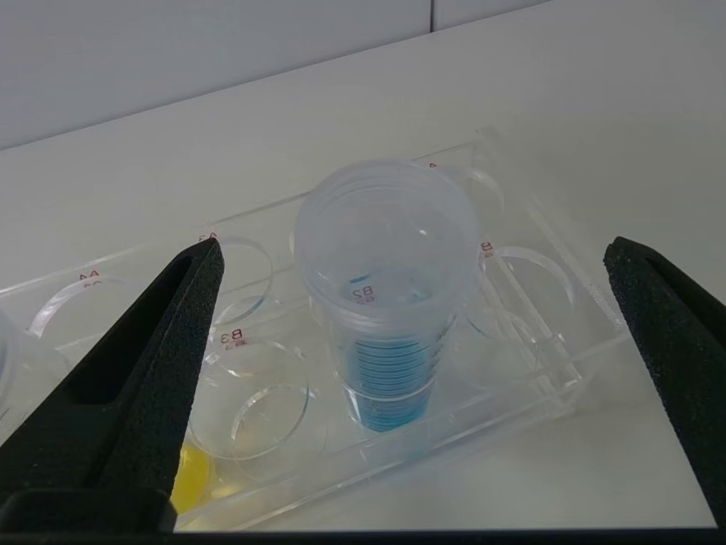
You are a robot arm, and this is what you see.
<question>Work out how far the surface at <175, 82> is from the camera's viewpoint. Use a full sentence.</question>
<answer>From the viewpoint of this photo, the surface at <175, 82> is 0.308 metres away.</answer>
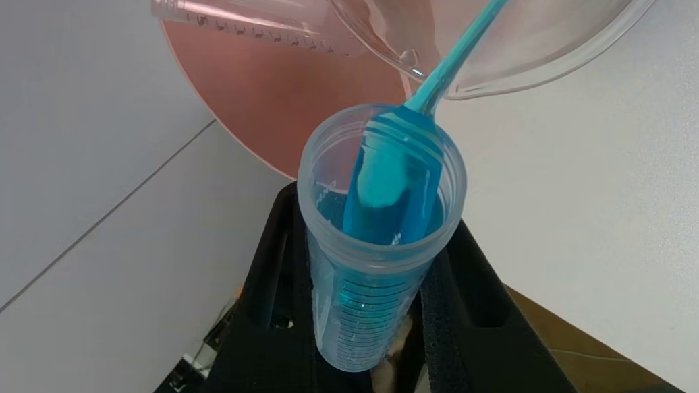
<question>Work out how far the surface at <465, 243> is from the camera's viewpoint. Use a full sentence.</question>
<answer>From the viewpoint of this photo, the surface at <465, 243> is 0.098 metres away.</answer>
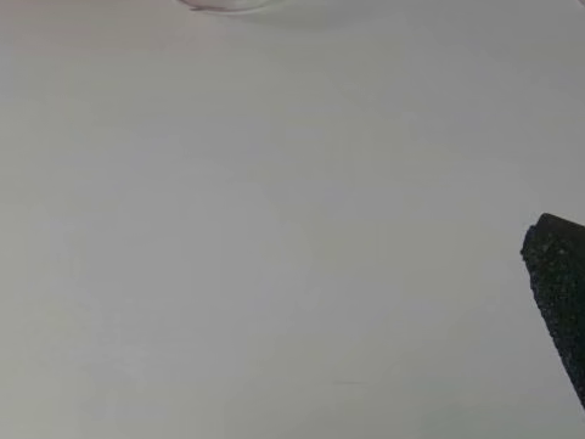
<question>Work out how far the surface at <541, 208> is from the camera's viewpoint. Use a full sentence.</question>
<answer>From the viewpoint of this photo, the surface at <541, 208> is 0.347 metres away.</answer>
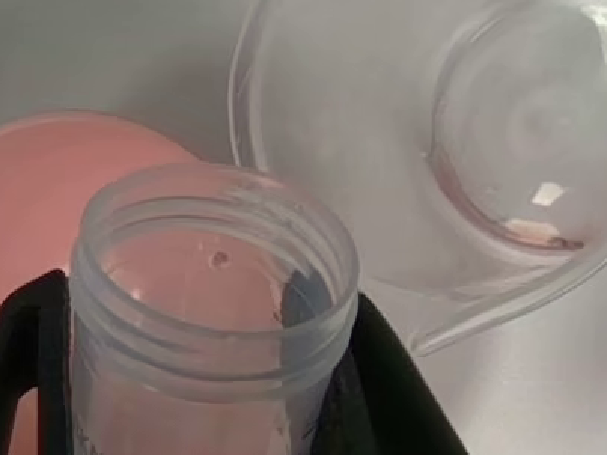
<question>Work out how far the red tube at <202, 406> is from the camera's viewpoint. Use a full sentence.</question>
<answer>From the viewpoint of this photo, the red tube at <202, 406> is 0.103 metres away.</answer>
